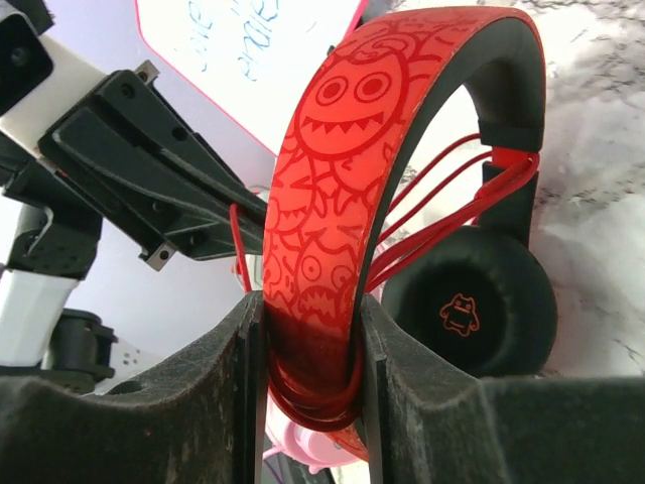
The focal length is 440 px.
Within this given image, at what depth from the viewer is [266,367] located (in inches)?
5.14

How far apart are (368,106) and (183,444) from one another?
0.088m

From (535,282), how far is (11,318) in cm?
44.5

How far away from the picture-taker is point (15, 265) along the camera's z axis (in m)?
0.352

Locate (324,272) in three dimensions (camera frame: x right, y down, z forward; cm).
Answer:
(0.1, 0.8, 11.3)

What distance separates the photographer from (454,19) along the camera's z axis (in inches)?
4.84

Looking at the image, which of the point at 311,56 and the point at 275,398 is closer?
the point at 275,398

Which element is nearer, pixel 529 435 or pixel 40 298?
pixel 529 435

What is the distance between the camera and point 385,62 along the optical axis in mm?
118

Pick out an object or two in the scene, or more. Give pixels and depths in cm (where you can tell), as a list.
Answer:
- tiny red monster logo (460, 315): 20.4 cm
- band (335, 151)

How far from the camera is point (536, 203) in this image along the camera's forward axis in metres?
0.234

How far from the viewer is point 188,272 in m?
0.951

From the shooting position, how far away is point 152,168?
224 millimetres

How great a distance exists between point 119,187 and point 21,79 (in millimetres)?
66

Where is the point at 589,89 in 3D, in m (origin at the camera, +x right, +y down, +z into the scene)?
(0.127, -0.073, 0.204)

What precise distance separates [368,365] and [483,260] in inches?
4.50

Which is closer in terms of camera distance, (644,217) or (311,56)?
(644,217)

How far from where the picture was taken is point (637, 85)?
0.183 meters
